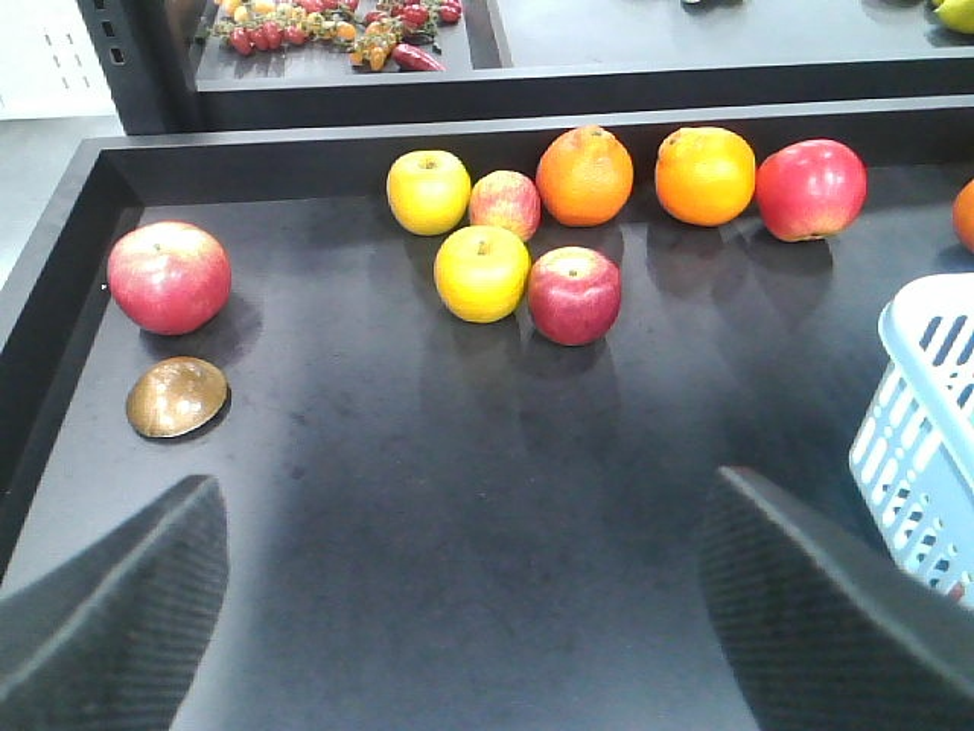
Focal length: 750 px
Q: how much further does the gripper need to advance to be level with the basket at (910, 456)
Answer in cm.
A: Something like 27.5 cm.
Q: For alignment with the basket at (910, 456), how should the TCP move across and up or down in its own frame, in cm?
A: The gripper should go 25.8 cm right and 15.6 cm down.
